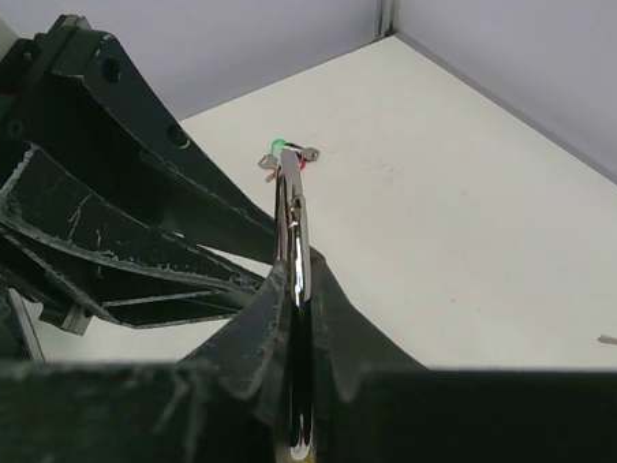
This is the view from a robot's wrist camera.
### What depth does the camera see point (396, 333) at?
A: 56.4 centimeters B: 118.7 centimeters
A

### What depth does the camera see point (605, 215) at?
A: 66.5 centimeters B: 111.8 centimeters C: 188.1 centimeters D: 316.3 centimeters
A

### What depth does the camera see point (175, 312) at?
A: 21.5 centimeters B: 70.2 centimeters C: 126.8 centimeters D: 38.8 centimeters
A

